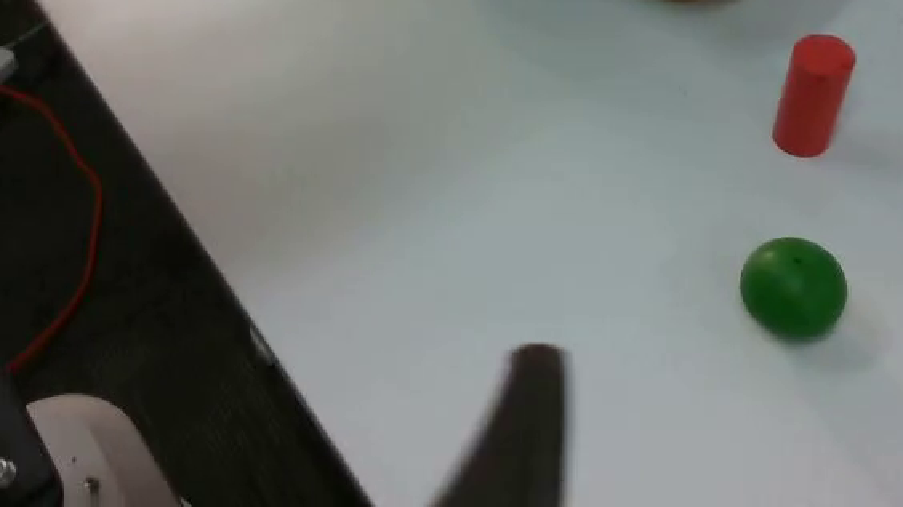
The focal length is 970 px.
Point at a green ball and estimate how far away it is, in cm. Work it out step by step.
Pixel: (791, 279)
Opposite edges: (740, 288), (846, 288)
Span in the image = 846 - 740 = 106 px
True span ≈ 4.3 cm
Depth = focal length * true span / span in the image = 970 * 4.3 / 106 = 39.3 cm
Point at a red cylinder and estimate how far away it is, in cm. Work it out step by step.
Pixel: (823, 59)
Opposite edges: (793, 153), (831, 36)
Span in the image = sqrt((831 - 793)^2 + (153 - 36)^2) = 123 px
True span ≈ 6.4 cm
Depth = focal length * true span / span in the image = 970 * 6.4 / 123 = 50.5 cm
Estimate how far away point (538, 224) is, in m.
0.48
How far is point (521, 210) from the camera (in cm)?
48.5
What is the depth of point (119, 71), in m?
0.56
